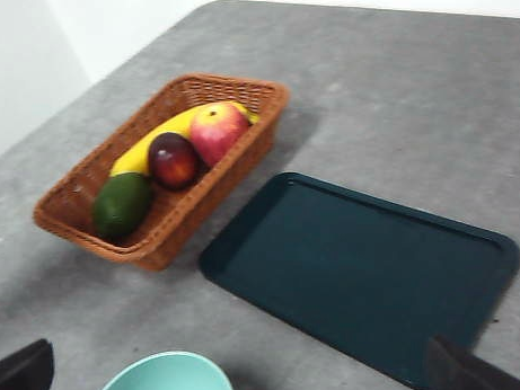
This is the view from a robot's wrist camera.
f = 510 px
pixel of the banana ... 146,149
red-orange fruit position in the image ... 219,133
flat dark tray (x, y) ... 360,274
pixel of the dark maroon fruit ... 170,160
